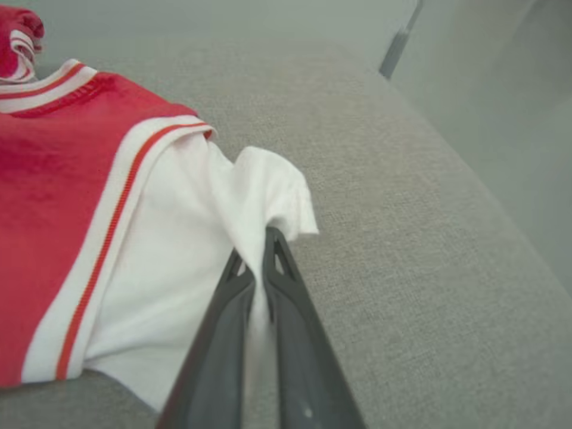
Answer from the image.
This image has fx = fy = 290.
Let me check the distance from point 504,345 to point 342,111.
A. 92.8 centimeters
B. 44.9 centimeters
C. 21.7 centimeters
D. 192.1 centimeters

C

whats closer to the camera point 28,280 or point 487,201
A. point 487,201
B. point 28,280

B

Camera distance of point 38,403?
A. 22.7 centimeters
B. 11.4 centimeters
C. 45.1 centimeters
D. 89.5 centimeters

B

